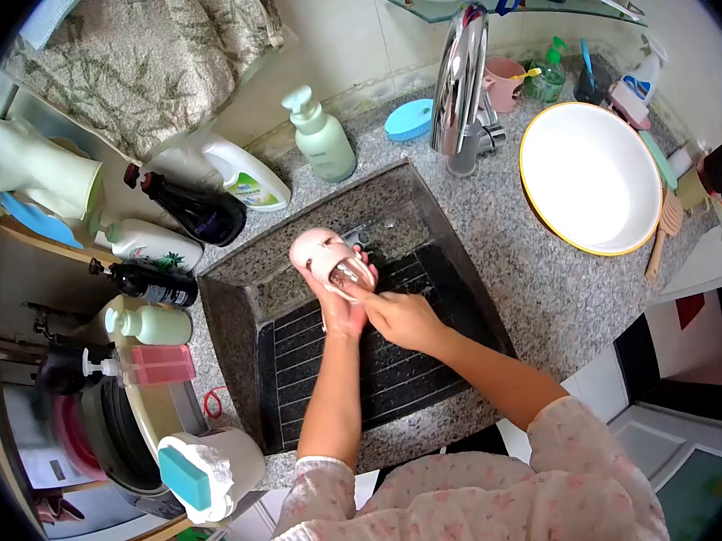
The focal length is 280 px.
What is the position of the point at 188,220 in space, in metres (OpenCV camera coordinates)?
(-0.308, -0.089, 0.418)

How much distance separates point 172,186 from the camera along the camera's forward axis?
36.6cm

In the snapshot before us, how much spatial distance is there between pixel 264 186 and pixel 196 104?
0.211 metres

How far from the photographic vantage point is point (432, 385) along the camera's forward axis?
0.416 metres

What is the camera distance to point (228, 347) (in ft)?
1.732

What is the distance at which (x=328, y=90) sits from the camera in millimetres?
375

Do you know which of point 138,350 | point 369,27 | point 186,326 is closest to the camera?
point 369,27

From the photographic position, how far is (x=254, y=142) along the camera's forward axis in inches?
16.25

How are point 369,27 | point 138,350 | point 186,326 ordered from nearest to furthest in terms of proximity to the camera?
point 369,27 < point 138,350 < point 186,326

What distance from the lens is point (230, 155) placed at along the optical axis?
0.343m

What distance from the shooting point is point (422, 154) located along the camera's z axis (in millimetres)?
464

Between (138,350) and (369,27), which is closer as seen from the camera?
(369,27)

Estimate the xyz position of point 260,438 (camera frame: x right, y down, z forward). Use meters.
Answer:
(-0.204, 0.336, 0.455)

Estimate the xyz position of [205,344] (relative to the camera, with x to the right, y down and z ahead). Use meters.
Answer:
(-0.320, 0.151, 0.488)

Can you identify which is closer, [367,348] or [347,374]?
[347,374]

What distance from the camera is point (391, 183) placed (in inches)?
22.02

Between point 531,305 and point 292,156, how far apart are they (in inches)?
19.20

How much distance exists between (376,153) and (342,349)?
348 millimetres

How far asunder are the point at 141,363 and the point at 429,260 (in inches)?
24.98

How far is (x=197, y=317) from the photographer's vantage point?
0.503 metres

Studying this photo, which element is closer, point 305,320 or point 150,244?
point 150,244

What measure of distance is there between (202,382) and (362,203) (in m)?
0.512

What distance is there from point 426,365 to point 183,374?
50.5 centimetres
